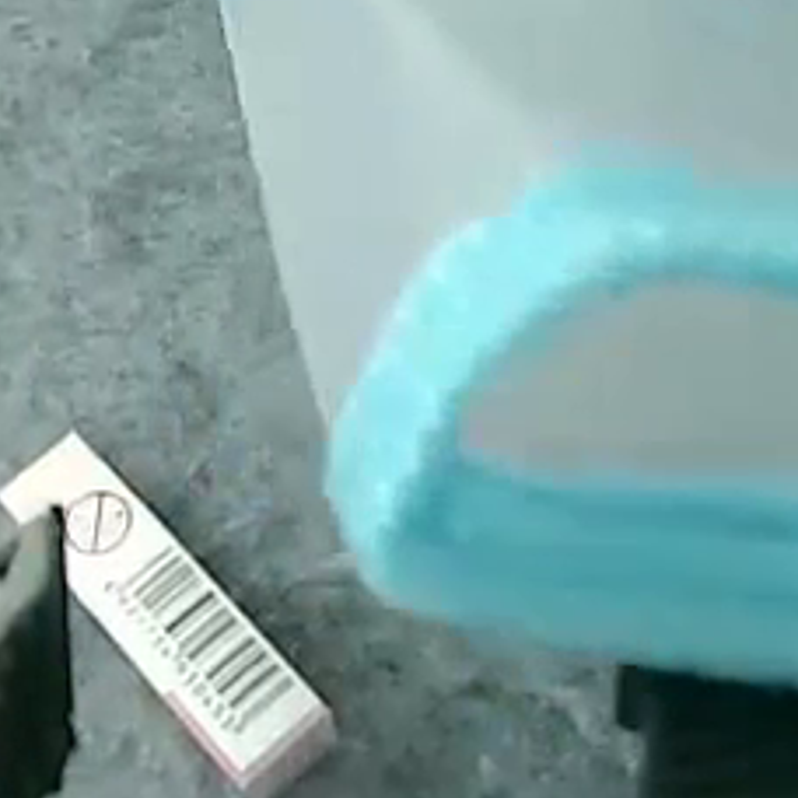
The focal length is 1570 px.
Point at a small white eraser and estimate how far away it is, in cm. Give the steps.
Pixel: (169, 621)
Edge pixels: (34, 465), (302, 771)
Span in pixels = √((302 − 34)² + (771 − 465)²) = 407 px
Physical span ≈ 6.4 cm
Depth = focal length × physical span ÷ span in pixels = 1570 × 6.4 ÷ 407 = 24.7 cm
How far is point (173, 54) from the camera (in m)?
0.319
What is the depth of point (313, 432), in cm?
26.3
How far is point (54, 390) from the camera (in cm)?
27.4
